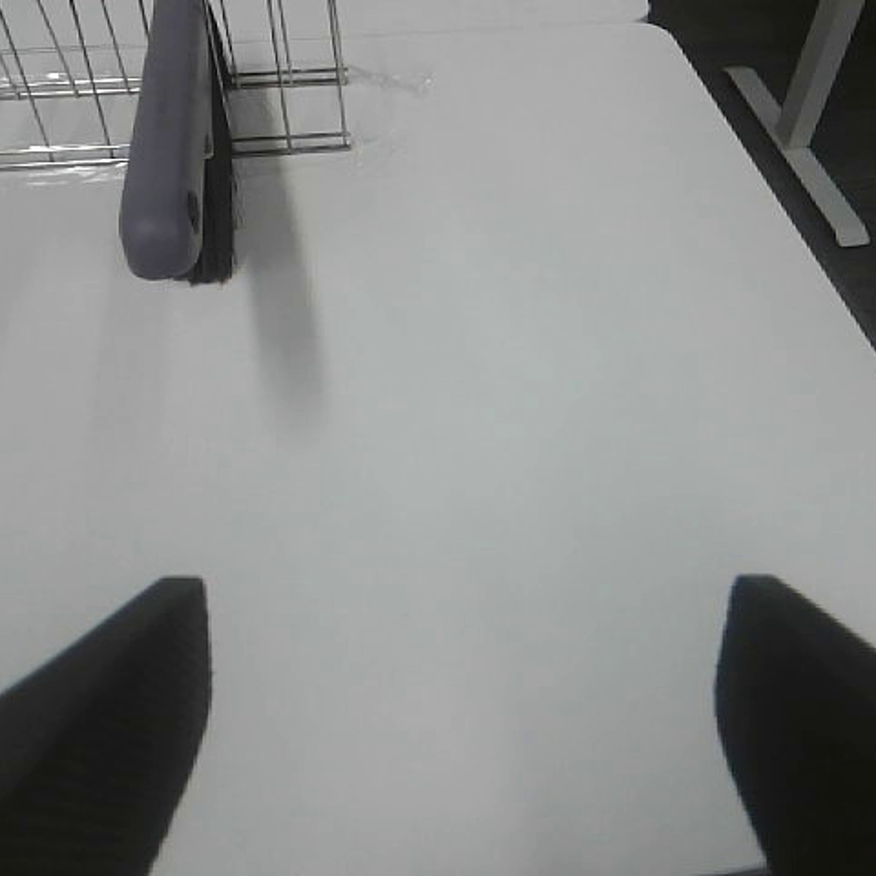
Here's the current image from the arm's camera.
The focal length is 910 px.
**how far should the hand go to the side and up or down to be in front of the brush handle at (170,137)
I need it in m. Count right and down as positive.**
[-0.112, -0.041]

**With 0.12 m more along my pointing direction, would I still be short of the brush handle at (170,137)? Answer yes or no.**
yes

